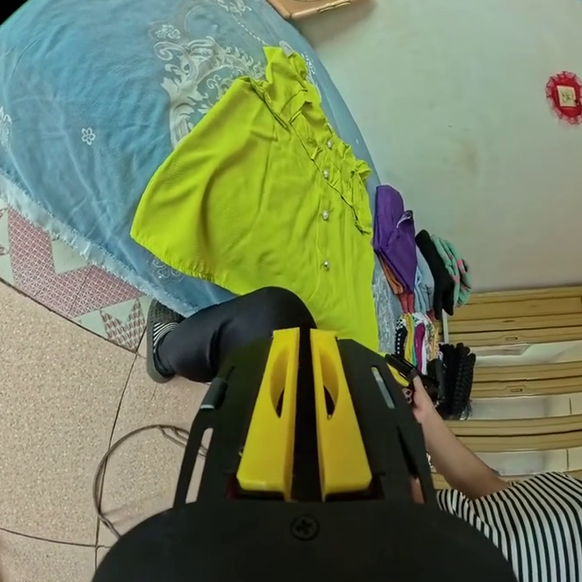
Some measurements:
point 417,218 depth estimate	146.3 centimeters.
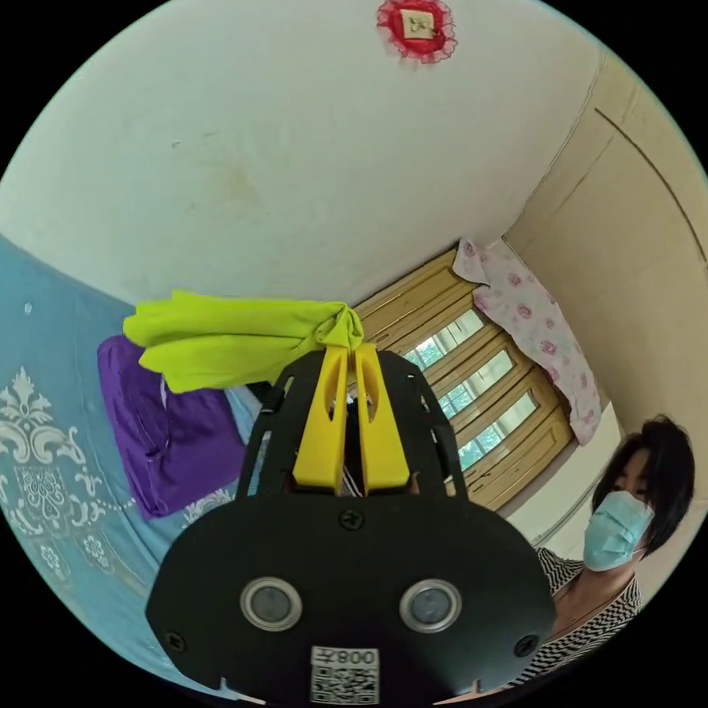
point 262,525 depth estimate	4.4 centimeters.
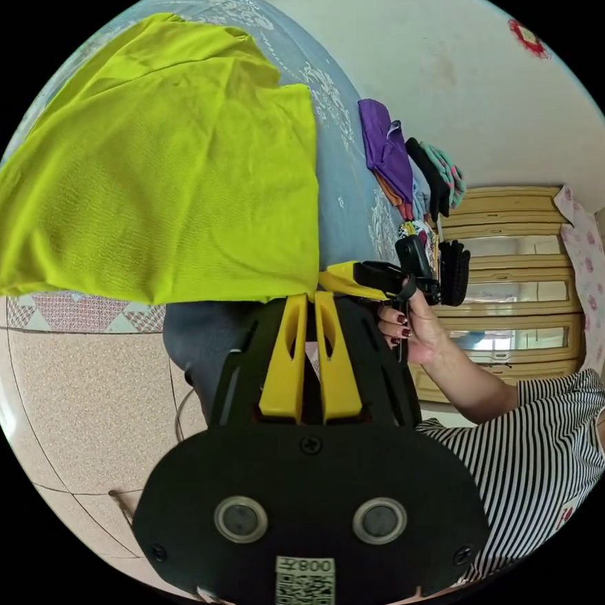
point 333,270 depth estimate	24.0 centimeters.
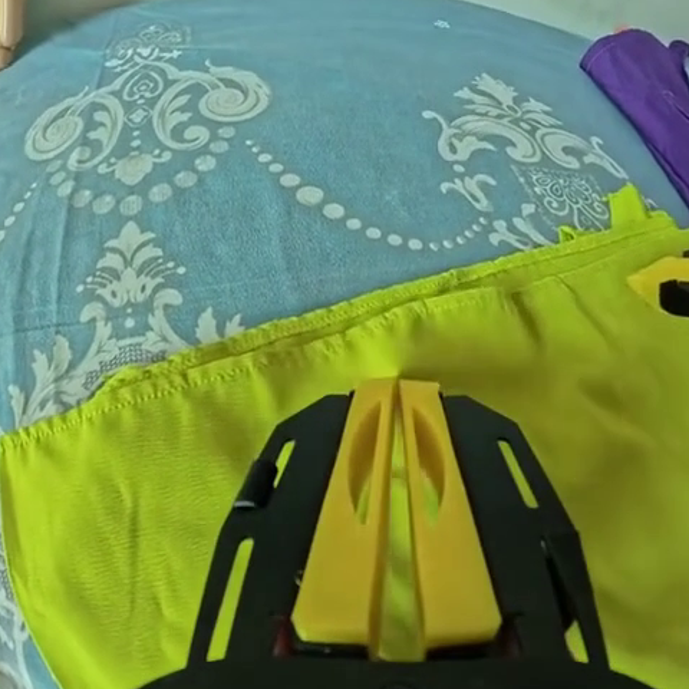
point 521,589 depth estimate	5.8 centimeters.
